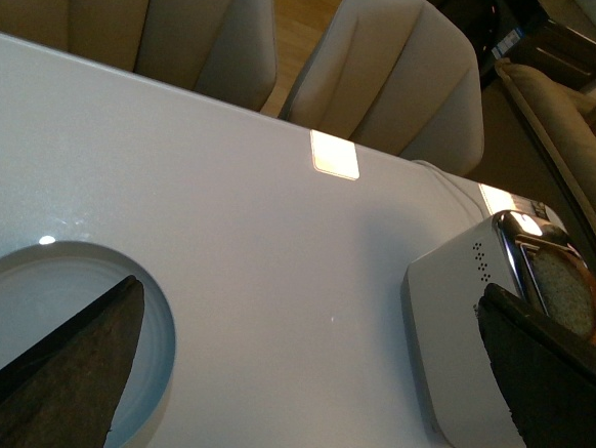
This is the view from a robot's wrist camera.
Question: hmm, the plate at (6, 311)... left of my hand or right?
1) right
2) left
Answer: 2)

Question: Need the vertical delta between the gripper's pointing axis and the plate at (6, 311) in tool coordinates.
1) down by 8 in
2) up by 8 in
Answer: 1)

